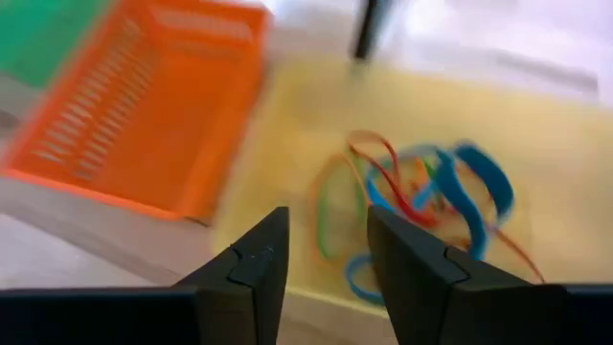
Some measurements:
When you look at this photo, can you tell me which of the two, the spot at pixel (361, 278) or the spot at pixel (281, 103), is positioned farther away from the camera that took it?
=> the spot at pixel (281, 103)
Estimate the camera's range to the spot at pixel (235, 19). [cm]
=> 21.8 centimeters
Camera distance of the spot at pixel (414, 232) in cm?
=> 8.3 centimeters
